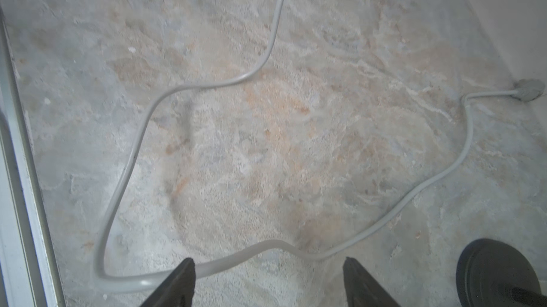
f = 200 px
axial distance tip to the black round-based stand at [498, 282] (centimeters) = 10
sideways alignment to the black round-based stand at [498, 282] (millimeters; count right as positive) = +289
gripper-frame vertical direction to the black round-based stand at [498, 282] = down
